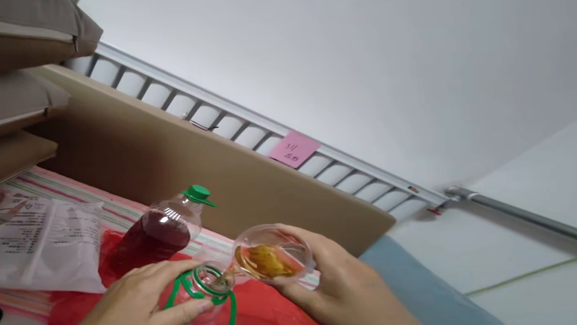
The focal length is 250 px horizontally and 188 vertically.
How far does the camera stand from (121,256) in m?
0.40

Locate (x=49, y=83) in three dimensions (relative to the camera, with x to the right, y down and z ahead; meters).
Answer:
(-0.468, -0.234, 0.398)

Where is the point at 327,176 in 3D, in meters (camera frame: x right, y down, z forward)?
(0.140, 0.080, 1.190)

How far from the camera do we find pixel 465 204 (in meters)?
1.50

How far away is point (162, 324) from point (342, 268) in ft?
0.50

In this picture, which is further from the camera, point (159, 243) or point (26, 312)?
point (159, 243)

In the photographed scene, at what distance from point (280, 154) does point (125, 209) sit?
2.102 feet

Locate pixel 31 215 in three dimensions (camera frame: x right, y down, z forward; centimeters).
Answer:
(-47.4, 13.1, 32.7)

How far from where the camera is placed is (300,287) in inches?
8.88

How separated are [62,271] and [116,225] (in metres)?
0.24

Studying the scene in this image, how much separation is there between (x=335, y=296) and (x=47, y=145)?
0.69 m

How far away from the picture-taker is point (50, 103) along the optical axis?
16.02 inches

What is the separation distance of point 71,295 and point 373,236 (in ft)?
3.73

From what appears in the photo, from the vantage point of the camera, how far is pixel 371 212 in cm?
115.1

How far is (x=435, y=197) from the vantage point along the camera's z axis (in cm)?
148.1

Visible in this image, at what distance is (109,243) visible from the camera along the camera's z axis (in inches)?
17.72

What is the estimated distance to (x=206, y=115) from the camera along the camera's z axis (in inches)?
35.80

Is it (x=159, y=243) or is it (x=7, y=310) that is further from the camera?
(x=159, y=243)

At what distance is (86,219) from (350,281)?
1.550ft

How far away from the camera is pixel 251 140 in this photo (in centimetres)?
101.6
